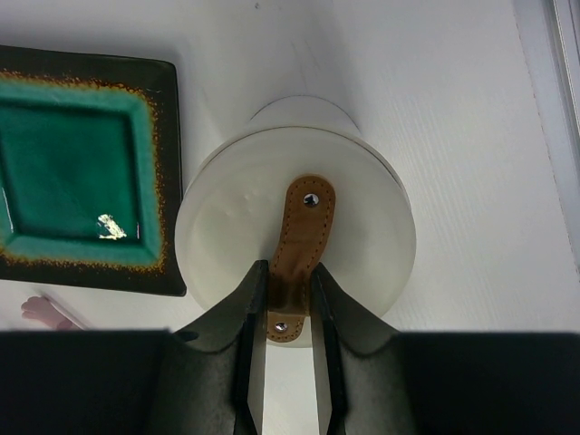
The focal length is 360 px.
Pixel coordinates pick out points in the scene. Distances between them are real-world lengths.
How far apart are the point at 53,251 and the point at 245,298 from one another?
0.311 meters

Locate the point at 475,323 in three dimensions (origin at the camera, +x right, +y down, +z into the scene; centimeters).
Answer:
(18.6, 10.5, 36.0)

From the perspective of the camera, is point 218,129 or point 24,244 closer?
point 218,129

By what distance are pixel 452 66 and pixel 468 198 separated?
0.109 meters

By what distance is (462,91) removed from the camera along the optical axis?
26.8 centimetres

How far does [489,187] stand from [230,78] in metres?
0.231

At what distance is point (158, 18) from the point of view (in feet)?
0.836

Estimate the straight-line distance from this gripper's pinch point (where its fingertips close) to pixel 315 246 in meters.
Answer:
0.019

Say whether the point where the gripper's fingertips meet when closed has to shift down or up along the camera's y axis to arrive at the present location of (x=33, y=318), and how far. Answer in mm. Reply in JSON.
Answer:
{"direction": "down", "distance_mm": 78}

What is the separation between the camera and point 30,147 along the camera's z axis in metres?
0.292

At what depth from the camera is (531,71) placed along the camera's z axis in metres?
0.261

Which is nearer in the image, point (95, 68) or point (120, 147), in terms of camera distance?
point (95, 68)

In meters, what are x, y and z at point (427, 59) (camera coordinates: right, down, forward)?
(0.099, -0.119, 0.259)

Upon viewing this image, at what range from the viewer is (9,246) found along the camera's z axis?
0.328 metres

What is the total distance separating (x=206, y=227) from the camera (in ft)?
0.488

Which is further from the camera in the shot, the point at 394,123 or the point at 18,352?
the point at 394,123

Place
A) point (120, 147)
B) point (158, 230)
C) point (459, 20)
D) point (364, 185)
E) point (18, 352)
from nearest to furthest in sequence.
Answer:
1. point (18, 352)
2. point (364, 185)
3. point (459, 20)
4. point (120, 147)
5. point (158, 230)

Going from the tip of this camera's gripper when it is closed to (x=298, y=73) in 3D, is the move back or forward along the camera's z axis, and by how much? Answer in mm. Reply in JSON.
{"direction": "forward", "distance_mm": 118}

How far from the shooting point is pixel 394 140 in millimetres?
286

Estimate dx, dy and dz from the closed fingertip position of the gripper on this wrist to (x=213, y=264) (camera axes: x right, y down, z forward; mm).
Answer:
(-33, -1, 6)

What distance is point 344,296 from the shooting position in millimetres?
101

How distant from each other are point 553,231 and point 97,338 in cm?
37.6

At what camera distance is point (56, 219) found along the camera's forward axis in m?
0.319

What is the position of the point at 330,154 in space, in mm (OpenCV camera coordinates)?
(14, -25, 134)

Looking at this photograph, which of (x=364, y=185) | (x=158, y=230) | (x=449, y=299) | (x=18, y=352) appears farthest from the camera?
(x=449, y=299)

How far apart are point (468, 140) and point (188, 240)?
23.9 centimetres

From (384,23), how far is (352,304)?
9.08 inches
